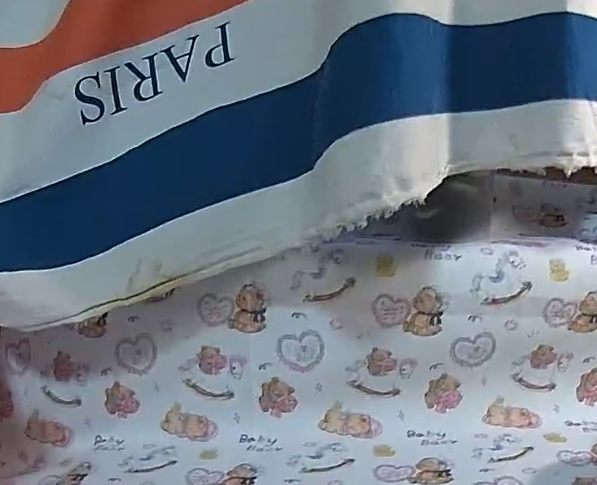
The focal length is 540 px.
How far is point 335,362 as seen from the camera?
0.399 m

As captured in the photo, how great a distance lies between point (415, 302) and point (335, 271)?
0.209 ft

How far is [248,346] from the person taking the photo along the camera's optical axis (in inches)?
15.98

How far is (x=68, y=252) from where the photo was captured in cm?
36.5

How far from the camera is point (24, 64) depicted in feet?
1.244

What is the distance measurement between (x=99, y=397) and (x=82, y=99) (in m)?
0.228

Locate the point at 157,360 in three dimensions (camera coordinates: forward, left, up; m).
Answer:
(0.406, 0.114, -0.087)

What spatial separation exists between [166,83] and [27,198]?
13.1 cm

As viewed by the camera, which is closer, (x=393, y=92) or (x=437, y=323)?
(x=393, y=92)

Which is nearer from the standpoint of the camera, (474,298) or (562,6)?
(562,6)

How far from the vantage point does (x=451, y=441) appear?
371 millimetres

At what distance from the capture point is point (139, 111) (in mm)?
376

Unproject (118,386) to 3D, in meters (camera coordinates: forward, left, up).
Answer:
(0.407, 0.150, -0.107)

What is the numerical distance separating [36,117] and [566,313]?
0.437 m

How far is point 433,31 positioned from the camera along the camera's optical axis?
31.9cm

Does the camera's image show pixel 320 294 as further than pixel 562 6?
Yes

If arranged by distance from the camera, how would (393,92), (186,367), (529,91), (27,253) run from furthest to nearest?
(186,367) → (27,253) → (529,91) → (393,92)

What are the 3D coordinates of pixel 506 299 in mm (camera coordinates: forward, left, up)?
(378, -156, -41)

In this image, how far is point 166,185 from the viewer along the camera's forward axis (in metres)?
0.364

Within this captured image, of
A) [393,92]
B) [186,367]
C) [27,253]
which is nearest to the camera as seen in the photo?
[393,92]

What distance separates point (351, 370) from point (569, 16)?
30.4 cm

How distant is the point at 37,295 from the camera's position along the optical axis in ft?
1.148

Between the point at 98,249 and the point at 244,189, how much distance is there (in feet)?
0.369
